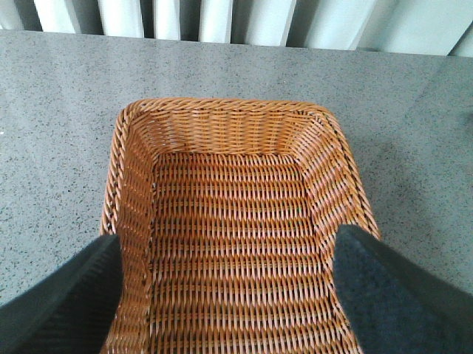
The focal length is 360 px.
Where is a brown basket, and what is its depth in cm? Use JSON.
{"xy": [230, 193], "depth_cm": 39.9}
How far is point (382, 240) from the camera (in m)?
0.404
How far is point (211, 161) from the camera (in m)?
0.423
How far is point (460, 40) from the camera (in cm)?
63.0
